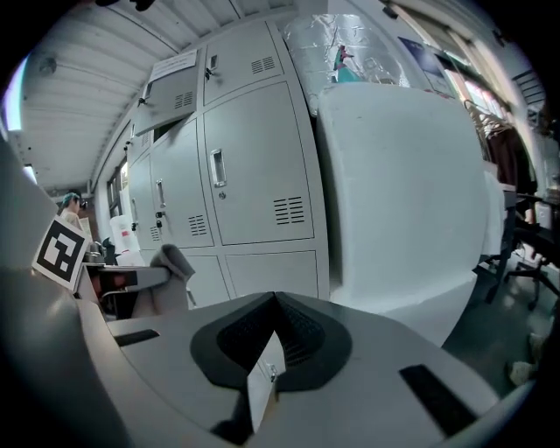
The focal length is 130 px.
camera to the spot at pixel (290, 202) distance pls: 29.9 cm.
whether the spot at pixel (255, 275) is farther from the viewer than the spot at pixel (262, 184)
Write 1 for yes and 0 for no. 1
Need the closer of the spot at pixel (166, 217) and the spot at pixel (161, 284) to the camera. The spot at pixel (161, 284).
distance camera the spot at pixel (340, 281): 34.7 cm.
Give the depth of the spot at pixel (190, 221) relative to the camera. 37.1 cm.
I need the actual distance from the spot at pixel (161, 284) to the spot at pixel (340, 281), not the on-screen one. 41.3 cm.
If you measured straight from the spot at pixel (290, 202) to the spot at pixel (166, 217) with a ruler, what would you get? 44.2 cm.
